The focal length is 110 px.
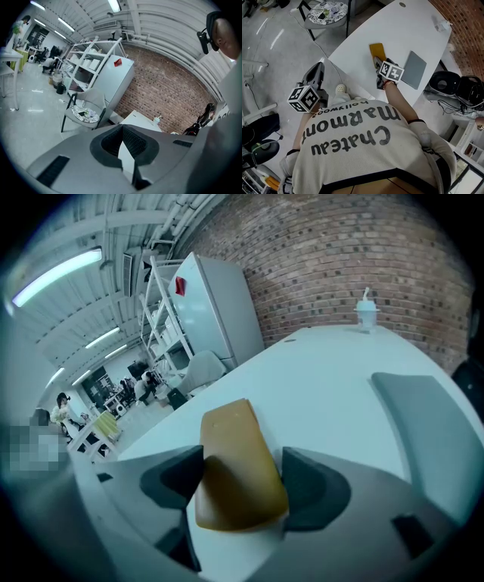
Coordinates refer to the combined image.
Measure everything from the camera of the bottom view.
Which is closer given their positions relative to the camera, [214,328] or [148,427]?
[214,328]

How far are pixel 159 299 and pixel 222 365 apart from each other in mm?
1866

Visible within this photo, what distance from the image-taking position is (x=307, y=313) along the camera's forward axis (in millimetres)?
830

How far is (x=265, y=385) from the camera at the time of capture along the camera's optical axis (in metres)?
0.24

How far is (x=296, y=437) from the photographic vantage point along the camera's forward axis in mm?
121

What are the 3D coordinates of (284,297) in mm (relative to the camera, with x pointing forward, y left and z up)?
(862, -405, 854)

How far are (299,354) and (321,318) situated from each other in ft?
2.77

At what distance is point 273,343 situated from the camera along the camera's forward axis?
4.016 feet

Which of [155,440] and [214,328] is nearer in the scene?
[155,440]

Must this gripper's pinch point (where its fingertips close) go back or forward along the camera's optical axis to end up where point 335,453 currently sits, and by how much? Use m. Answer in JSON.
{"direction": "back", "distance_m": 0.020}

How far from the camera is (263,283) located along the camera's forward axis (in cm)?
88.6

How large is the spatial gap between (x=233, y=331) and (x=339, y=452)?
3.112 feet

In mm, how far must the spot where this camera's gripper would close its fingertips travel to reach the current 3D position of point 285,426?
71

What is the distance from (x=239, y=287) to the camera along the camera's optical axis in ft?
2.77

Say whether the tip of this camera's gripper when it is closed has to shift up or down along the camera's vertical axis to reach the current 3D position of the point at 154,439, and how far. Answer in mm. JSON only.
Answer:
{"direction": "down", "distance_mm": 51}

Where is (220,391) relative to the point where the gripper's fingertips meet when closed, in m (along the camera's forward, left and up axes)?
(0.169, 0.042, 0.045)

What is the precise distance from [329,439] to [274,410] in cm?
8.5

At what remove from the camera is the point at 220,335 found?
2.608ft

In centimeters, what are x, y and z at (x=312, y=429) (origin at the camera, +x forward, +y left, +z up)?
(11.9, -8.5, -4.9)

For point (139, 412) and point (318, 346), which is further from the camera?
point (139, 412)

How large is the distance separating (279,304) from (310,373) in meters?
1.08

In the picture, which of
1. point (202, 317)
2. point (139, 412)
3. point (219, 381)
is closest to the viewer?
point (219, 381)

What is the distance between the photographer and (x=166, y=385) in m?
2.08

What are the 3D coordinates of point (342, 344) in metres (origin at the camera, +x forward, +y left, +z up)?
(0.306, -0.351, 0.154)

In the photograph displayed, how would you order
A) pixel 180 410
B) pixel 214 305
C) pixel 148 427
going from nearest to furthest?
pixel 180 410 → pixel 214 305 → pixel 148 427

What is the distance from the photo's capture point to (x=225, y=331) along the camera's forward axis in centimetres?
79.3

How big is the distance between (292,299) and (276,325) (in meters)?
0.31
